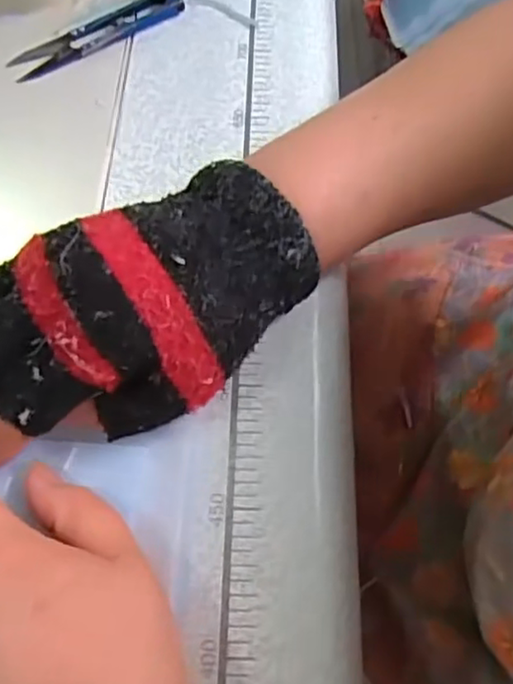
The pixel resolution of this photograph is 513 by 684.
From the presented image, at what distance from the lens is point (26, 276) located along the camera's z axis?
233 mm

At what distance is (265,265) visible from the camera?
250 mm

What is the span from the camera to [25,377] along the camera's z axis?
22.8 cm

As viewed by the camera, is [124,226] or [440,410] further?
[440,410]

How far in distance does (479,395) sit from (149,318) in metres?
0.284

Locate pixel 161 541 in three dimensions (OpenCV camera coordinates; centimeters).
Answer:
(-3.6, 7.5, 25.6)

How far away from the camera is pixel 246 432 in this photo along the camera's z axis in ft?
0.894

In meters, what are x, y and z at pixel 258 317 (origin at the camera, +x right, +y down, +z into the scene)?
(0.001, -0.010, 0.252)

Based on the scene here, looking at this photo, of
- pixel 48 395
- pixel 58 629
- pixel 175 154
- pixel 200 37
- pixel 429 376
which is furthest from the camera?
pixel 429 376

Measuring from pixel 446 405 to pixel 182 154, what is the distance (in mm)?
249

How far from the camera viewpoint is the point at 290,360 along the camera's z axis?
11.18 inches

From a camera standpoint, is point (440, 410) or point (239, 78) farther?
point (440, 410)

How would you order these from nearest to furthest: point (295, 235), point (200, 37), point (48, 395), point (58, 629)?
point (58, 629)
point (48, 395)
point (295, 235)
point (200, 37)

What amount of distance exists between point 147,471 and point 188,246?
0.298 ft

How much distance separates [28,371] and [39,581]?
0.220 feet

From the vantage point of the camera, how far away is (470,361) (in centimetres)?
44.0

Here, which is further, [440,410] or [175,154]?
[440,410]

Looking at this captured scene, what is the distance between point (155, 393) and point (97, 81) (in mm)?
198

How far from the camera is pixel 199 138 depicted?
0.334 m

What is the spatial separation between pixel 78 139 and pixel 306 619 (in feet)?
0.821

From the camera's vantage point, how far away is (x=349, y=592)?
0.836 ft

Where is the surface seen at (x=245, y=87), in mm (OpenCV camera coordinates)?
(-6, -140, 349)

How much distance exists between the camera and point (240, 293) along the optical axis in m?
0.242
